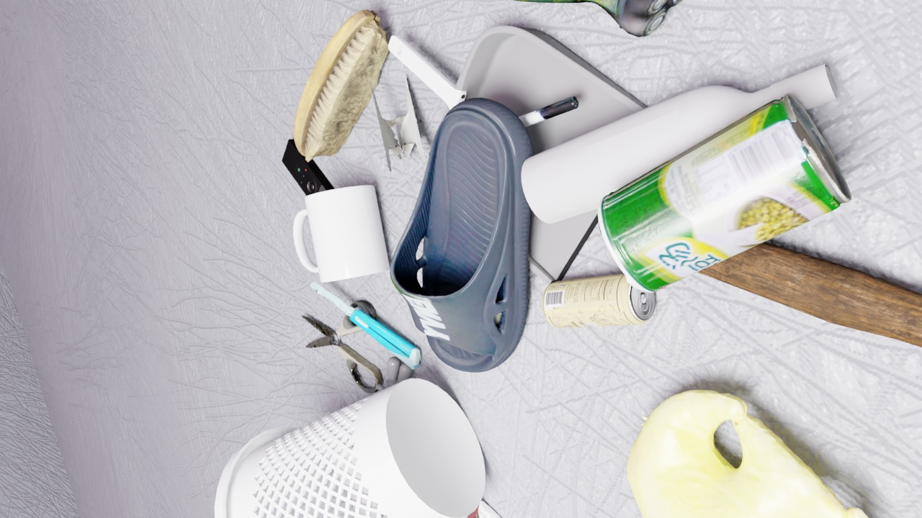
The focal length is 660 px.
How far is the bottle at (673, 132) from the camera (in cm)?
42.9
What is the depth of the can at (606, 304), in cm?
50.2
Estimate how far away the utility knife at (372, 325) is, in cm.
73.8
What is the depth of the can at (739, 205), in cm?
37.8
